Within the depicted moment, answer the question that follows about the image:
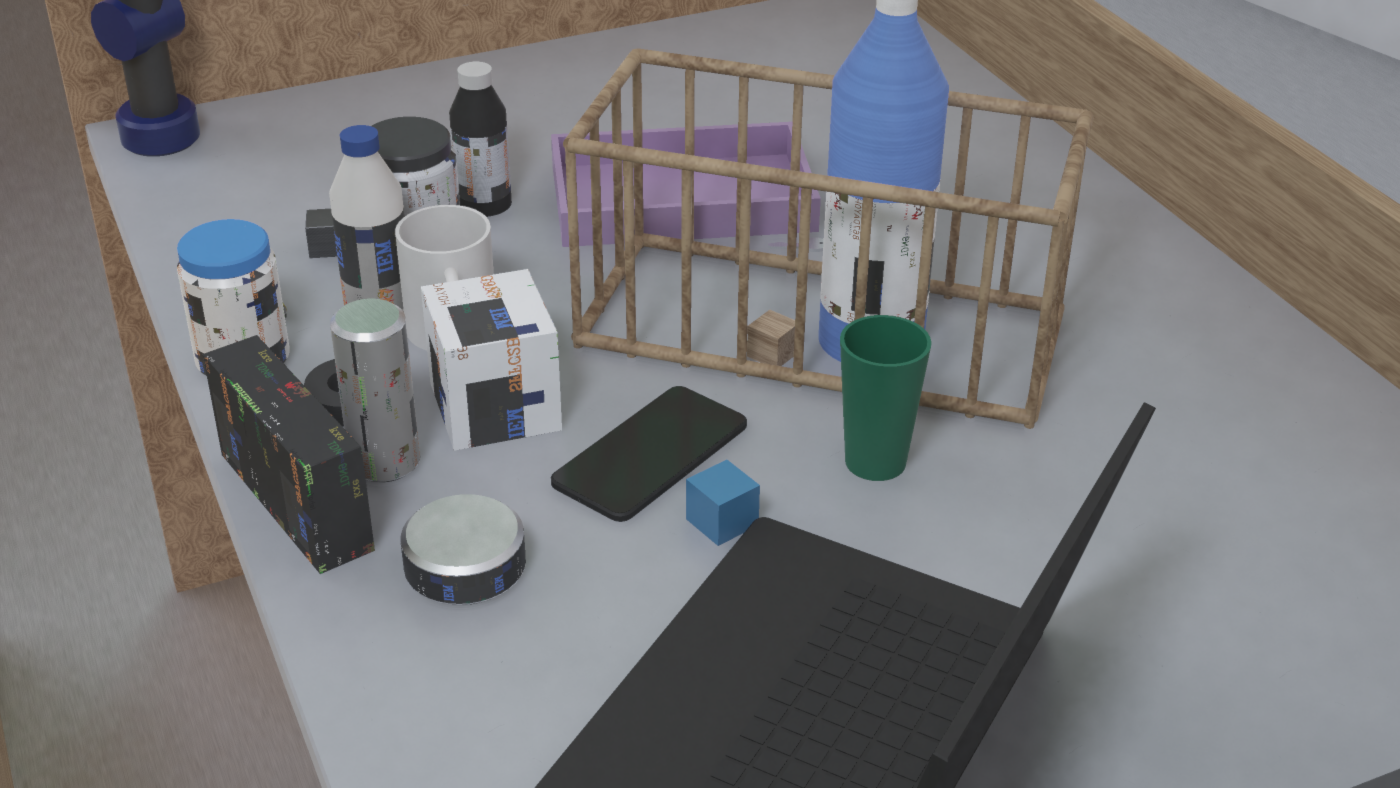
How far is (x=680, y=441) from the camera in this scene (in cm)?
137.0

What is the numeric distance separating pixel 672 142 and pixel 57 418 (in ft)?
3.728

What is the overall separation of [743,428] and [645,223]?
293 mm

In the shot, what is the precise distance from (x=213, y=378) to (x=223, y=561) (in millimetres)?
906

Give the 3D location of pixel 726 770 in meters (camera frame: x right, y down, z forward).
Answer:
(0.016, 0.230, 1.098)

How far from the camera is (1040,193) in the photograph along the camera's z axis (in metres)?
1.696

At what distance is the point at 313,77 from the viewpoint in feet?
6.124

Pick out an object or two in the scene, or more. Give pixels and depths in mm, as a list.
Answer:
- box [492,359]: 1334 mm
- can [463,549]: 1228 mm

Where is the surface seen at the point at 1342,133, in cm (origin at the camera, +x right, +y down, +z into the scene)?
(111.4, -45.2, 312.3)

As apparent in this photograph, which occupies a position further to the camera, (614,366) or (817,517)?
(614,366)

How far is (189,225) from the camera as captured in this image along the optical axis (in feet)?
5.373

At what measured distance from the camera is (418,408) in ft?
4.645

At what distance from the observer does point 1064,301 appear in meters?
1.546

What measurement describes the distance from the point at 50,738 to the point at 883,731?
119.1 centimetres

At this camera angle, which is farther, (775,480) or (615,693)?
(775,480)

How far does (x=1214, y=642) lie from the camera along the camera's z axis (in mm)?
1210

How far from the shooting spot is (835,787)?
1088 millimetres

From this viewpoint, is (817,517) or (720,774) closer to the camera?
(720,774)
